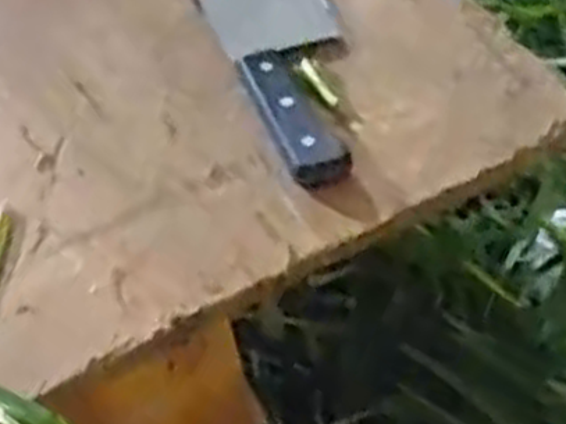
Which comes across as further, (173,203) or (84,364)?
(173,203)

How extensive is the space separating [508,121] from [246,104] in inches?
5.43

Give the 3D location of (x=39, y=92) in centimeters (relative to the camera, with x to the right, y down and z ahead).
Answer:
(-13.6, -6.7, 61.5)

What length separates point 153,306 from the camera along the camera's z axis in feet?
1.688

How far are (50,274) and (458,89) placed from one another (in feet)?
0.775

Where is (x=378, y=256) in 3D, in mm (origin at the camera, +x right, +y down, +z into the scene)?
(63, 29, 717)

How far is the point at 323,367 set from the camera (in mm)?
724

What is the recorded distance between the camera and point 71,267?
0.533 metres

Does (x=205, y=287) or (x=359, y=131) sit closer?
(x=205, y=287)

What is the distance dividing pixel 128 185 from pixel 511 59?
220 mm

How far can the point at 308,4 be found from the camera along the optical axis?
0.640 meters

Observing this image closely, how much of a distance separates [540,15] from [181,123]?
16.14 inches

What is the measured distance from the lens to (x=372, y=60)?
0.613m

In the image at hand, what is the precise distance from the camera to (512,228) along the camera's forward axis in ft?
2.466

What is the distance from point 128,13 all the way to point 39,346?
23.5 cm

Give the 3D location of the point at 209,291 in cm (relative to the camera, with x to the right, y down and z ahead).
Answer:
(-3.5, 3.7, 51.4)

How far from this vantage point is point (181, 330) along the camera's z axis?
0.518 m

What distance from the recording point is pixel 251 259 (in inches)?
20.54

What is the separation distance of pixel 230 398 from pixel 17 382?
6.76 inches

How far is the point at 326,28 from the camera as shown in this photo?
24.91 inches
